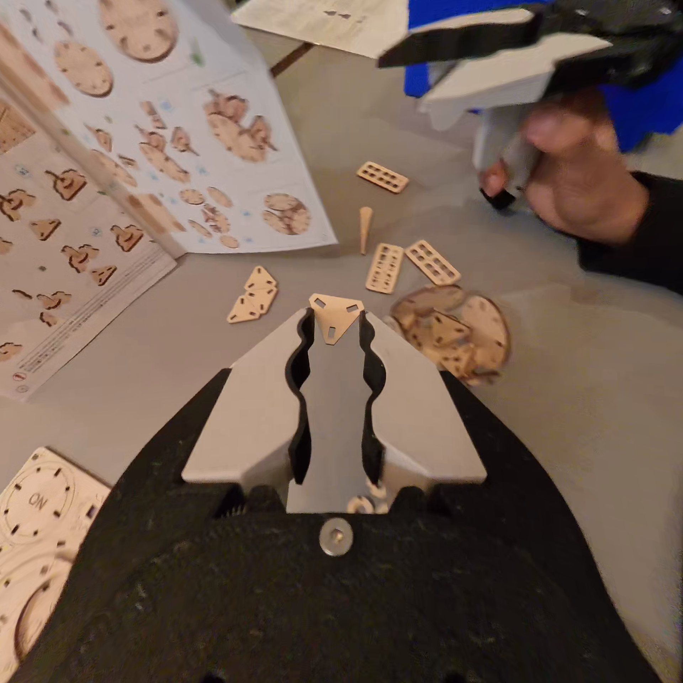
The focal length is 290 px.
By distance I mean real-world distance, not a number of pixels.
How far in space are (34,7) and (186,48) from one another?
7.7 cm

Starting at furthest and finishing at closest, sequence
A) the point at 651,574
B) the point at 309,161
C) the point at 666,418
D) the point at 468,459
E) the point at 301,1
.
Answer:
the point at 301,1
the point at 309,161
the point at 666,418
the point at 651,574
the point at 468,459

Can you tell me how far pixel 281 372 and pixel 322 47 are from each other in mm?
551

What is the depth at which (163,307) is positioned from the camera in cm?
26.8

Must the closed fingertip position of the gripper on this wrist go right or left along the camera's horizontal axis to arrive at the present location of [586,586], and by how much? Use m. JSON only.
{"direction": "right", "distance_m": 0.041}

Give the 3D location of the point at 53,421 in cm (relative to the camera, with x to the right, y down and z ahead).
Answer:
(-23.4, 6.5, 23.3)

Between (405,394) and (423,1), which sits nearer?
(405,394)

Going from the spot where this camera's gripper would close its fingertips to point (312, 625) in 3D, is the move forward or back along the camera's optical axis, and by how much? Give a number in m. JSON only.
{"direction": "back", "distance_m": 0.112}

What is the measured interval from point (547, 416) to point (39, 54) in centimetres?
38.8

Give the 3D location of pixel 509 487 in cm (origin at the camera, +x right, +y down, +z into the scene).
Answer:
(3.6, 3.1, 6.2)

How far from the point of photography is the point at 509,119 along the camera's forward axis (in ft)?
0.56

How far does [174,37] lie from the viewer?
13.3 centimetres

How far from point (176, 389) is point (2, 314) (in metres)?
0.13

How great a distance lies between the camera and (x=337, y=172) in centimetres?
32.4

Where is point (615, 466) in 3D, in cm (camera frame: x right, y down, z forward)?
(19.2, 8.7, 20.0)

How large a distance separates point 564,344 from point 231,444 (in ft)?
0.88

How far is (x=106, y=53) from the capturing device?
0.15 metres

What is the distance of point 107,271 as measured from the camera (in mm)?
246

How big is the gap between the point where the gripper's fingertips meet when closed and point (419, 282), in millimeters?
138

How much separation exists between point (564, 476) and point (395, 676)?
226 millimetres

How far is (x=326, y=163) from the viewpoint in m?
0.33

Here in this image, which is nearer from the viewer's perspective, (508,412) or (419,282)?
(508,412)

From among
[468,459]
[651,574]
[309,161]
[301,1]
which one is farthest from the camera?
[301,1]

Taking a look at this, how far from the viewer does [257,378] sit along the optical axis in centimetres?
9.1

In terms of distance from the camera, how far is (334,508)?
0.20 metres

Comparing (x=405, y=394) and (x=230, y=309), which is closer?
(x=405, y=394)

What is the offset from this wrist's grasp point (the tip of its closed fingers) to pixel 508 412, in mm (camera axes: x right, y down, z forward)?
(127, 68, 65)
